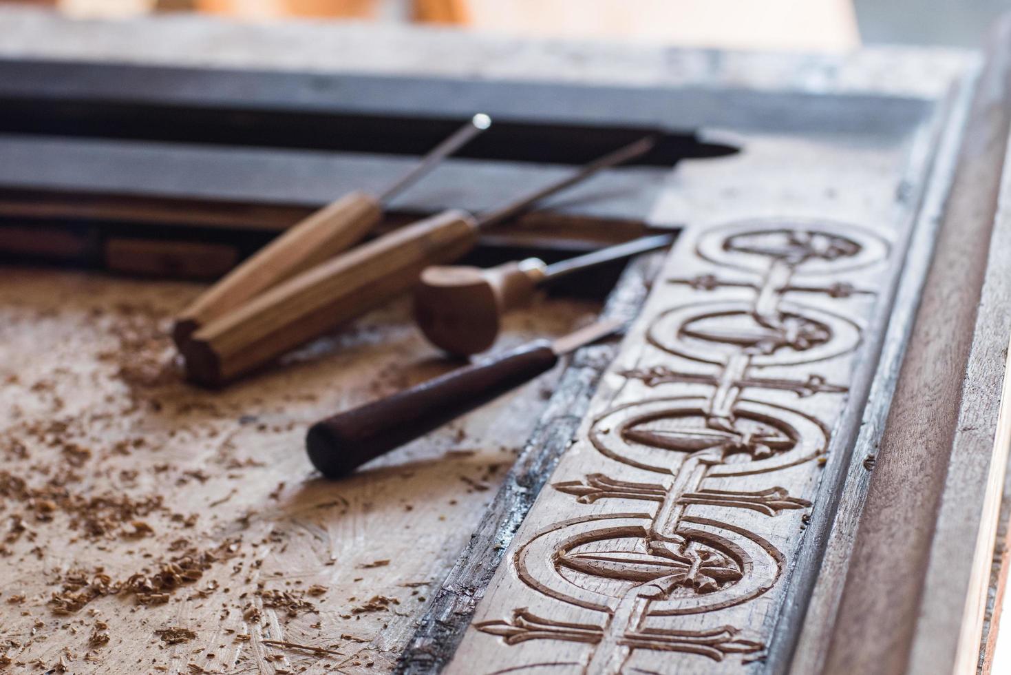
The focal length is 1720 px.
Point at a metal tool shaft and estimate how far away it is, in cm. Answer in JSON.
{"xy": [568, 180], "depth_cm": 83.6}
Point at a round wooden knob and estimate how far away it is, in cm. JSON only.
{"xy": [472, 303], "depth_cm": 71.0}
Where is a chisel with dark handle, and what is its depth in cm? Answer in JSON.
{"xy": [433, 402], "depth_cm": 63.6}
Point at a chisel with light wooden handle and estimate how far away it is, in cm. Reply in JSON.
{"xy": [350, 286], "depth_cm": 73.8}
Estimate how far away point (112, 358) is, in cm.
75.0
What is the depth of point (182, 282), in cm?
84.5
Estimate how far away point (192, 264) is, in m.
0.844
